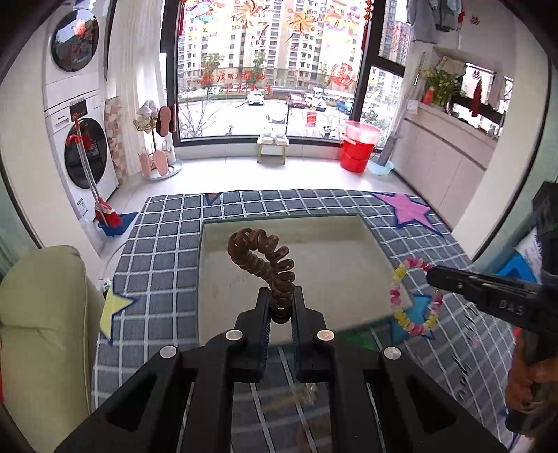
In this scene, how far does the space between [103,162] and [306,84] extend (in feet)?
6.04

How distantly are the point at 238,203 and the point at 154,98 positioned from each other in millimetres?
1685

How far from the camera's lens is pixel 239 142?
6.050 feet

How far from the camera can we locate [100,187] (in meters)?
1.14

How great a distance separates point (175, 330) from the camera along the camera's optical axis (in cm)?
23.5

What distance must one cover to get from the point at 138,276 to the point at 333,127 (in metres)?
2.17

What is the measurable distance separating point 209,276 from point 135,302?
12.4 centimetres

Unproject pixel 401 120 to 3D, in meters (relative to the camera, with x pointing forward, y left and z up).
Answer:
(1.701, -1.226, 1.201)

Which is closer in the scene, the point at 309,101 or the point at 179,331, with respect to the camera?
the point at 179,331

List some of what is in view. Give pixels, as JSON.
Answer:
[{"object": "brown coil", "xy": [264, 261]}]

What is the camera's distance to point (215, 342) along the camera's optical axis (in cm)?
6.9

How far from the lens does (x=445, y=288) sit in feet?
0.50

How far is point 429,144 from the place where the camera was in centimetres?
144.6

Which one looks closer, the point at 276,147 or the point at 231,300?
the point at 231,300

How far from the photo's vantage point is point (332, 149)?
2.01 meters

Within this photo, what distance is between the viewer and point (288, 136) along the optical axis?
6.361 ft

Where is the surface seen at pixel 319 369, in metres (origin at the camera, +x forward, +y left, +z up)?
(0.062, -0.013, -0.044)

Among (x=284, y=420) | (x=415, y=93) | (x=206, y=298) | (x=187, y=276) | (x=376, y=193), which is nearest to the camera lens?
(x=284, y=420)
